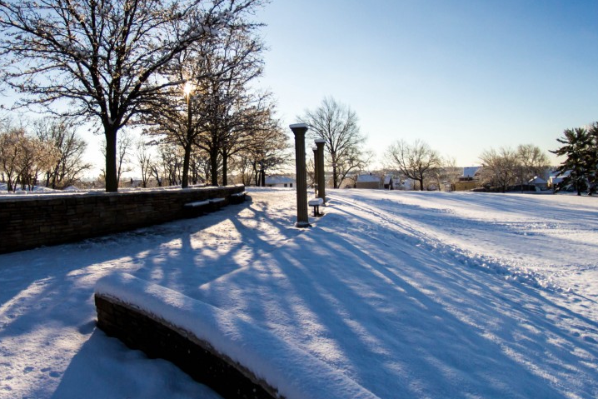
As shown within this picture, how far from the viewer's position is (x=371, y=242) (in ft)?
30.4

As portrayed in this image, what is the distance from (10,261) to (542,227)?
653 inches

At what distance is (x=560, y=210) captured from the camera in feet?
74.1

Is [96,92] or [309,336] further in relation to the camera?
[96,92]

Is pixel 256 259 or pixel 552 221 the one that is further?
pixel 552 221

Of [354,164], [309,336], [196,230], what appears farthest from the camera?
[354,164]

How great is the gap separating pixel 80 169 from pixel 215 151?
3896 cm

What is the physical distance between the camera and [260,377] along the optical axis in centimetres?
260

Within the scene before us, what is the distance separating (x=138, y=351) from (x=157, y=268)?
2777mm

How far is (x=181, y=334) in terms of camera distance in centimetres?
323

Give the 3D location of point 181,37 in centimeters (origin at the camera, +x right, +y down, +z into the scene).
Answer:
(-354, -482, 1133)

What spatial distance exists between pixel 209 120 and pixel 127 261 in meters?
9.48

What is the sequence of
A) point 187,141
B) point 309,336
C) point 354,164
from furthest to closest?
1. point 354,164
2. point 187,141
3. point 309,336

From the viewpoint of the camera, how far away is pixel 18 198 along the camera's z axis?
721cm

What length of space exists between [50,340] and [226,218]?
866cm

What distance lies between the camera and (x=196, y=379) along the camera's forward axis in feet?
10.4

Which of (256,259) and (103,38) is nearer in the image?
(256,259)

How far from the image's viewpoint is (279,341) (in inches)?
110

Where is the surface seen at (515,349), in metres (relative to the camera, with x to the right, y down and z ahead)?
(2.20, 1.51, 4.63)

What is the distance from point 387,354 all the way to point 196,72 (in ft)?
43.9

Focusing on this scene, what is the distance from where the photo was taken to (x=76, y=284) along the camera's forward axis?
5412 mm

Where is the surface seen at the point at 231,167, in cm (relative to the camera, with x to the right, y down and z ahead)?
(-599, -289, 3404)

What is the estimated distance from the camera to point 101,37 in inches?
439
